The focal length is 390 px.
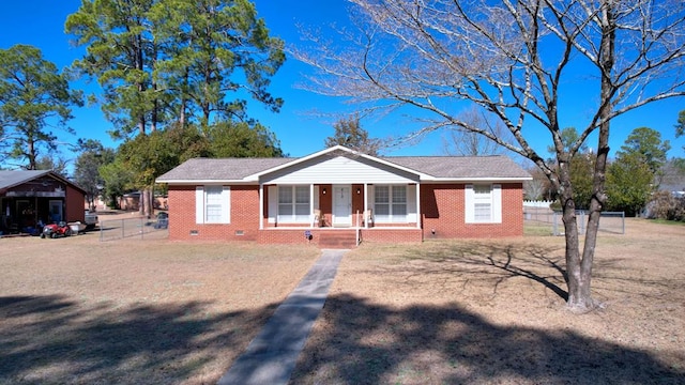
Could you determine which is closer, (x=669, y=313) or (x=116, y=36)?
(x=669, y=313)

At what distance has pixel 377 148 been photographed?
768cm

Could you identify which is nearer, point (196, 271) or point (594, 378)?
point (594, 378)

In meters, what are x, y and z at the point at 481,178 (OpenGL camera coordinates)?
(5.99, 0.62, -16.92)

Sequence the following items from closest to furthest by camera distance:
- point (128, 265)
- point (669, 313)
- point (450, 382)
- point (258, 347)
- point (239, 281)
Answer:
1. point (450, 382)
2. point (258, 347)
3. point (669, 313)
4. point (239, 281)
5. point (128, 265)

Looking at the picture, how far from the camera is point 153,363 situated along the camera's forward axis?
14.9ft

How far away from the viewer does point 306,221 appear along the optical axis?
700 inches

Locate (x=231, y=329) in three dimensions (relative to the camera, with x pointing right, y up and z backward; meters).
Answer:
(-1.62, -2.01, -5.73)

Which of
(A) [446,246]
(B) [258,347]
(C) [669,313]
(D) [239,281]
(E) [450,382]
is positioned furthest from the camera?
(A) [446,246]

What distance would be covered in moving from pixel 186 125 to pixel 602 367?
31247 millimetres

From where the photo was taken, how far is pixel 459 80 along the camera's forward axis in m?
7.06

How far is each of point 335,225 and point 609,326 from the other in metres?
12.9

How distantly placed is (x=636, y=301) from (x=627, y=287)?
116 cm

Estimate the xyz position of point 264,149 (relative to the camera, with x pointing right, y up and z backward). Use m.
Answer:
(-5.79, 3.24, -29.22)

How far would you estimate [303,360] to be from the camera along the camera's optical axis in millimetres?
4590

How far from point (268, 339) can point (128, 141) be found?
24708mm

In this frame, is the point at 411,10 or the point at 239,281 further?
the point at 239,281

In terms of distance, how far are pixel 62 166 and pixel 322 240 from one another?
54.2 meters

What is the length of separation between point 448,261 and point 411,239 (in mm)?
4641

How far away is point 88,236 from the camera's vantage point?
20.4 metres

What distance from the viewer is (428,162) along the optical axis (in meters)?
19.6

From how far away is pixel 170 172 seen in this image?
18141 millimetres

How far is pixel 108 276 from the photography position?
9.76 metres
